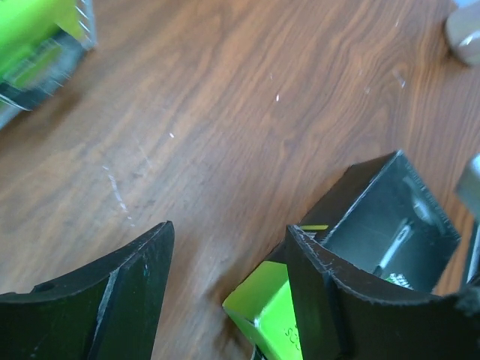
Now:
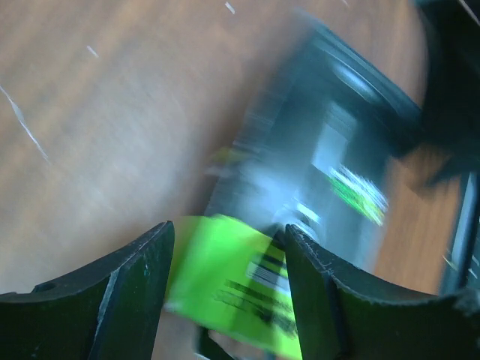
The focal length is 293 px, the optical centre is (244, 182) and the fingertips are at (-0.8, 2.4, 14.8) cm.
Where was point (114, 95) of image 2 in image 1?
[186, 172]
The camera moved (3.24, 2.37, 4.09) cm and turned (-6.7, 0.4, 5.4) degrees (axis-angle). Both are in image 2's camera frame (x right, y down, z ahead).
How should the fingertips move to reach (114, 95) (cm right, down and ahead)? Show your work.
In image 1: (186, 172)
Lens distortion: small
Corrected for the turn = (186, 172) rotated by (6.7, -0.4, -5.4) degrees = (181, 143)
Shift in x = 181 - 114 = 67 px
Pixels from centre = 181 - 244 = -63 px
Depth = (focal length * move right - pixels from centre * move ahead) / shift = (293 * 3.24 - (-63) * 4.09) / 67 = (949.32 - (-257.67)) / 67 = 1206.99 / 67 = 18.0 cm
Right of the camera = (x - centre x) * depth / focal length = (114 - 244) * 18.0 / 293 = -8.0 cm
Down from the camera = (y - centre y) * depth / focal length = (95 - 182) * 18.0 / 293 = -5.3 cm
From the fingertips = (right, down, depth) - fingertips = (-8.0, -5.3, 18.0) - (-0.8, 2.4, 14.8) = (-7.2, -7.7, 3.2) cm
Is that point where the fingertips would close? no
